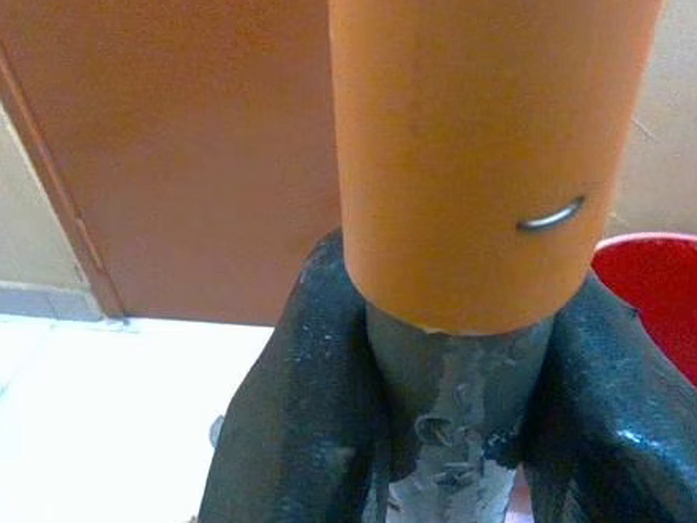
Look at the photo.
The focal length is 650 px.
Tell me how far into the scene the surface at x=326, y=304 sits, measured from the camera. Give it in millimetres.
71
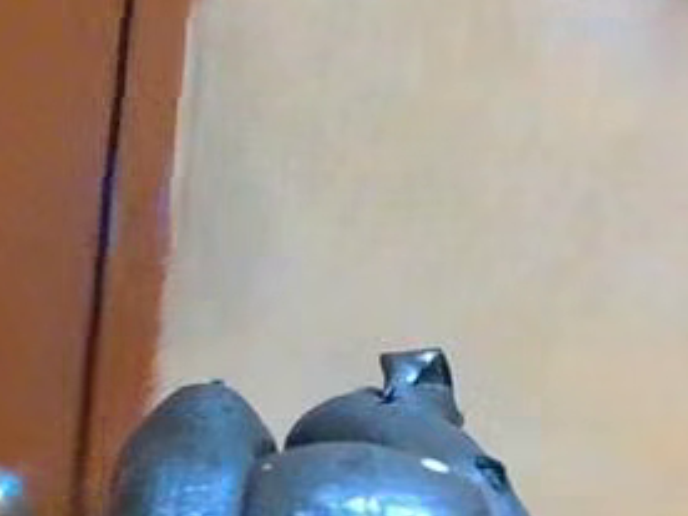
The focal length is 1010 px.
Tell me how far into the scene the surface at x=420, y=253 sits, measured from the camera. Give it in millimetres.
553
